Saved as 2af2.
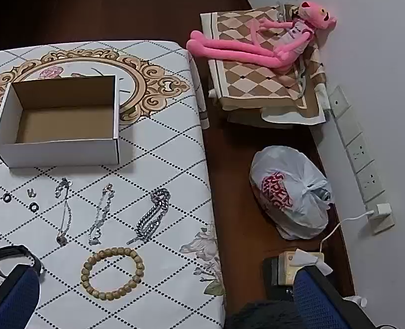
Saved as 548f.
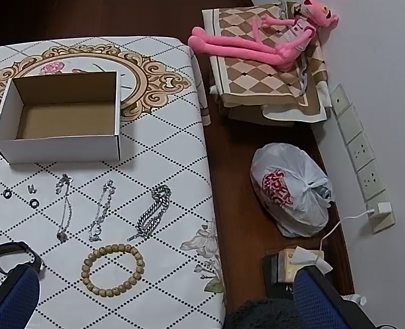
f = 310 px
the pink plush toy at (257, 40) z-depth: 98.8 centimeters
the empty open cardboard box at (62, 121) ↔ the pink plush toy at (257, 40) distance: 77.0 centimeters
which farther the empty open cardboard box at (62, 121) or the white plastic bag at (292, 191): the white plastic bag
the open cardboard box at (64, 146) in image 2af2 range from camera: 38.0 centimeters
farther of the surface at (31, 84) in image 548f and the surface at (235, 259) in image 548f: the surface at (235, 259) in image 548f
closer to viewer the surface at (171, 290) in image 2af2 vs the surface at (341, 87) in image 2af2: the surface at (171, 290) in image 2af2
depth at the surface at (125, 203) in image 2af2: 42.0 centimeters
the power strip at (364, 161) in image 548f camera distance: 77.9 centimeters
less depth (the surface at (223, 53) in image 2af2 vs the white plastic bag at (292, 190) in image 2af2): the white plastic bag at (292, 190) in image 2af2
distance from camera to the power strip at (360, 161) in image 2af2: 79.0 centimeters
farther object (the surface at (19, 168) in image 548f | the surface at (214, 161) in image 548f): the surface at (214, 161) in image 548f
